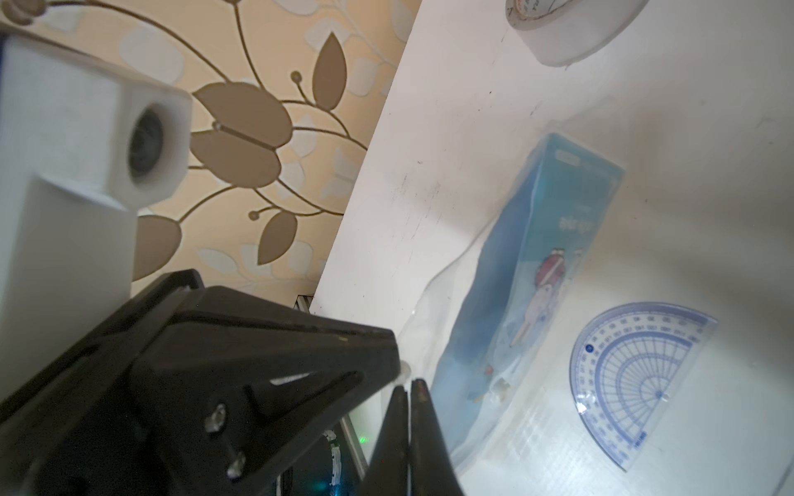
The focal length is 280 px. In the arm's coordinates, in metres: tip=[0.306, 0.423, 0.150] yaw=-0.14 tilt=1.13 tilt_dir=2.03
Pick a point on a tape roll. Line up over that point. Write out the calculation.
Tape roll: at (566, 29)
Spot straight below the gripper: (570, 383)
Offset right in the picture ≈ 0.052 m
Offset up in the picture ≈ 0.227 m
Picture right, in the arm's axes = (cos(yaw), sin(yaw)) = (cos(-0.14), sin(-0.14)) = (0.990, -0.140)
Picture up, in the arm's axes = (-sin(yaw), cos(yaw)) = (0.140, 0.990)
Move = offset right · picture right + offset up · picture up = 0.052 · (0.990, -0.140) + 0.227 · (0.140, 0.990) = (0.083, 0.217) m
Goal = tip + move = (0.306, 0.423) + (0.083, 0.217) = (0.389, 0.640) m
Distance to move = √(0.083² + 0.217²) = 0.232 m
Lined up before moving (within 0.02 m)? 0.232 ≥ 0.02, so no
